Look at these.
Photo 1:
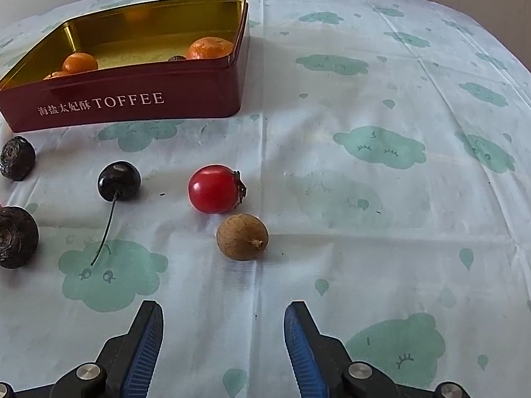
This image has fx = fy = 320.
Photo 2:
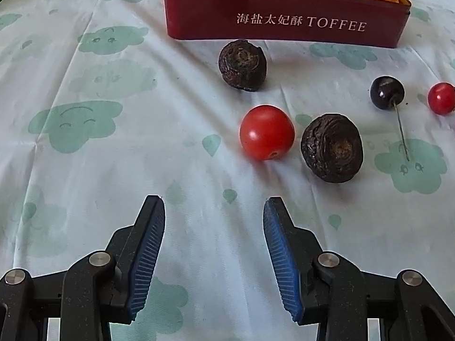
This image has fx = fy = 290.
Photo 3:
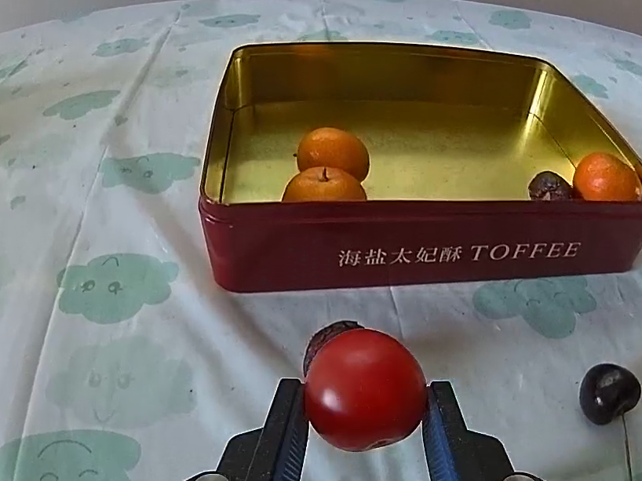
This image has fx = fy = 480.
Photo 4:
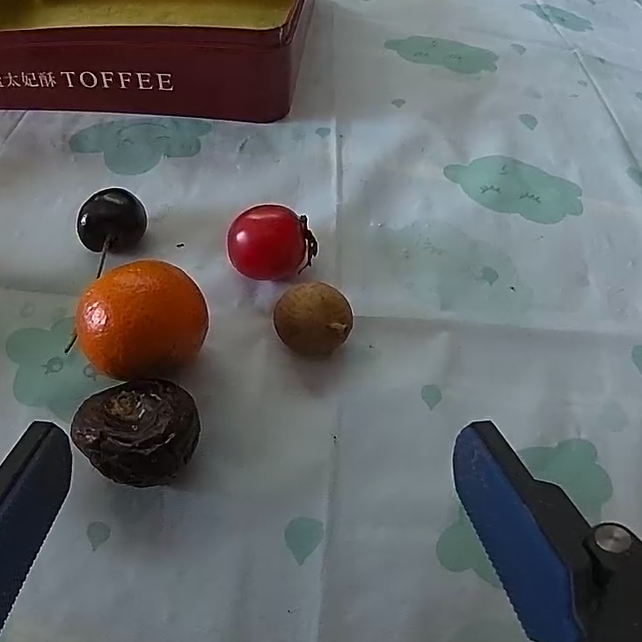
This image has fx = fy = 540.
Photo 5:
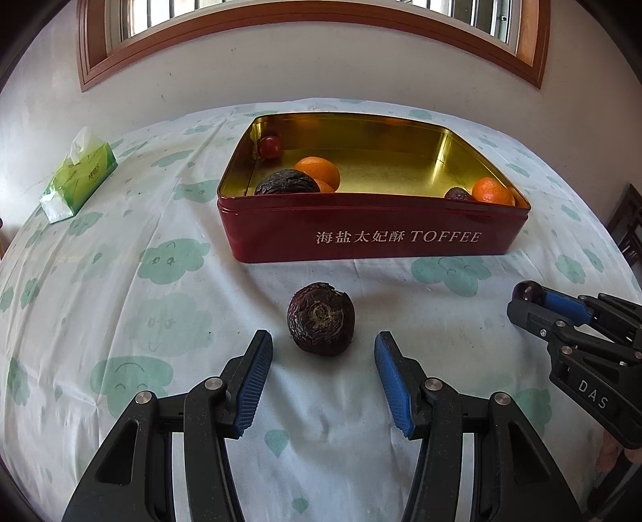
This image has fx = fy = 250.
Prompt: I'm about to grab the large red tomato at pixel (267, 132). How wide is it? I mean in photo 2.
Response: Approx. 31 mm.

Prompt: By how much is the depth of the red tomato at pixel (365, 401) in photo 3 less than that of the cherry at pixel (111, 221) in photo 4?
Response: 93 mm.

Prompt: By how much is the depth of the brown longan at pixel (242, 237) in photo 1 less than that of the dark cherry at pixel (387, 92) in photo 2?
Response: 27 mm.

